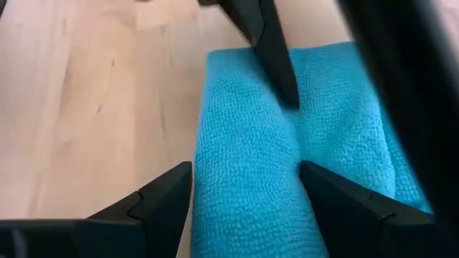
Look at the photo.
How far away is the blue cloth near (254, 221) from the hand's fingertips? 29 mm
